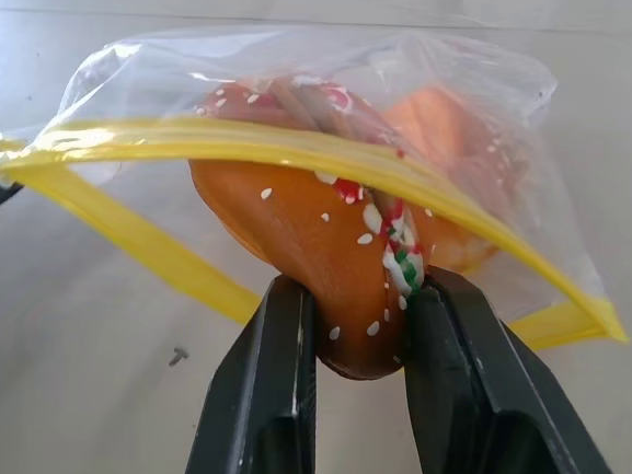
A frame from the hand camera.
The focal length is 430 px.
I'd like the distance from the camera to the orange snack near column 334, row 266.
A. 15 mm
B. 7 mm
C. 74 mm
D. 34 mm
C
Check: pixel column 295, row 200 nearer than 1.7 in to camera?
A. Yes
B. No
B
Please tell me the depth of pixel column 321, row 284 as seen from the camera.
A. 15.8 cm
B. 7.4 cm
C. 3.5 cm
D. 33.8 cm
B
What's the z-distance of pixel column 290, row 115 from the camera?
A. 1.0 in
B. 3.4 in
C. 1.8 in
B
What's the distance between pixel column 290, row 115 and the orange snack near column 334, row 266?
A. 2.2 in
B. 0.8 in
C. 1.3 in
C
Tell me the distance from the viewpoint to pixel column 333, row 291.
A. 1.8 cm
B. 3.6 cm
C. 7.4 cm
C
